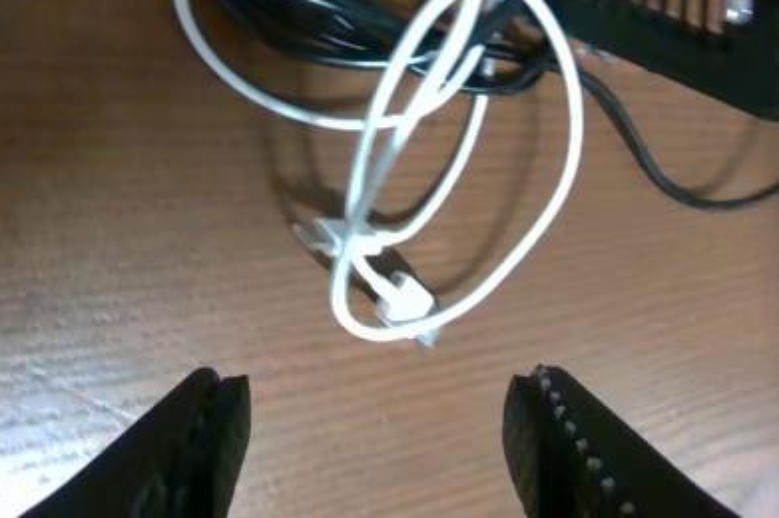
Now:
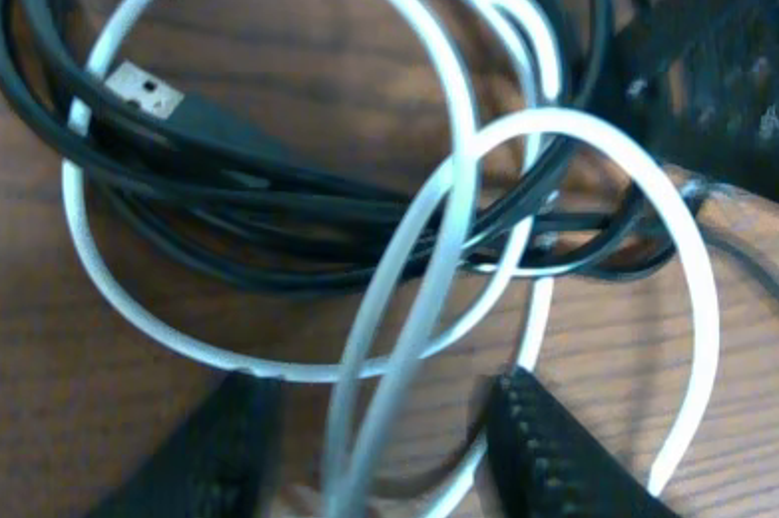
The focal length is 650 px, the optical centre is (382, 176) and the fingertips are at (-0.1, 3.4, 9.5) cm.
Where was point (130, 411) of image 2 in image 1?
[217, 134]
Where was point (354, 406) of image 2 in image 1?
[373, 147]
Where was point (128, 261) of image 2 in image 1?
[209, 30]
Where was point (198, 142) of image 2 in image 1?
out of view
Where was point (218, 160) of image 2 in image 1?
out of view
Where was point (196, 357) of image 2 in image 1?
[259, 102]
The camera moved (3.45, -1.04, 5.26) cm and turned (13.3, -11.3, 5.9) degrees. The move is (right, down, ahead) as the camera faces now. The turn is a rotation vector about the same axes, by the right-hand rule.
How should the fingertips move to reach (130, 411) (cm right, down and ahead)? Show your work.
In image 1: (217, 134)
Lens distortion: small
Corrected for the turn = (217, 134) rotated by (-13.3, 11.3, -5.9) degrees = (352, 296)
Shift in x = 352 − 130 = 222 px
Pixels from centre = 352 − 382 = -30 px
Depth = (focal length × move right − pixels from centre × move ahead) / shift = (650 × 3.45 − (-30) × 5.26) / 222 = (2242.5 − (-157.8)) / 222 = 2400.3 / 222 = 10.8 cm
Right of the camera = (x − centre x) × depth / focal length = (130 − 382) × 10.8 / 650 = -4.2 cm
Down from the camera = (y − centre y) × depth / focal length = (411 − 176) × 10.8 / 650 = 3.9 cm
Offset = (right, down, depth) − fingertips = (-4.2, 3.9, 10.8) − (-0.1, 3.4, 9.5) = (-4.1, 0.5, 1.3) cm
Would closing now pinch that exact spot? maybe
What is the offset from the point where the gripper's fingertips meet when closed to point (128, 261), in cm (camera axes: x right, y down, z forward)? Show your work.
In image 1: (209, 30)
Lens distortion: small
Corrected for the turn = (209, 30) rotated by (-13.3, 11.3, -5.9) degrees = (338, 197)
Shift in x = 338 − 128 = 210 px
Pixels from centre = 338 − 382 = -44 px
Depth = (focal length × move right − pixels from centre × move ahead) / shift = (650 × 3.45 − (-44) × 5.26) / 210 = (2242.5 − (-231.44)) / 210 = 2473.94 / 210 = 11.8 cm
Right of the camera = (x − centre x) × depth / focal length = (128 − 382) × 11.8 / 650 = -4.6 cm
Down from the camera = (y − centre y) × depth / focal length = (261 − 176) × 11.8 / 650 = 1.5 cm
Offset = (right, down, depth) − fingertips = (-4.6, 1.5, 11.8) − (-0.1, 3.4, 9.5) = (-4.5, -1.9, 2.3) cm
Would closing now pinch that exact spot? no
